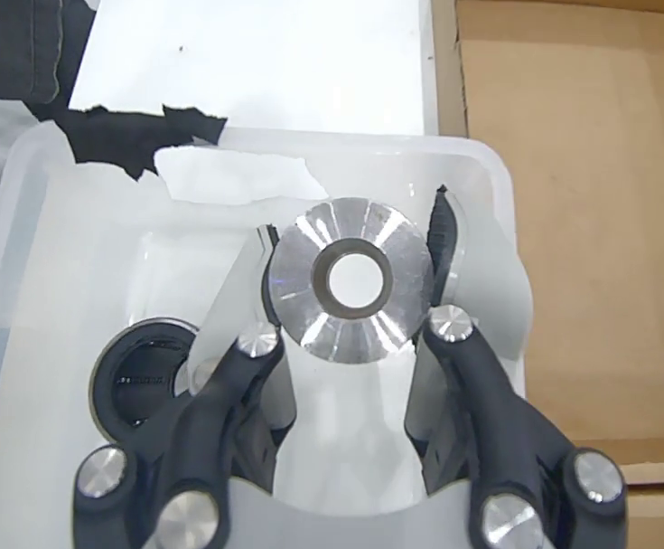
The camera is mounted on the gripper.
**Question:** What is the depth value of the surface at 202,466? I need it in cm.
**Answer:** 7.0

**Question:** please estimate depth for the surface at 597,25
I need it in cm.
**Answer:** 28.5

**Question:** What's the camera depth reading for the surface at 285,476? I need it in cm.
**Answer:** 23.5

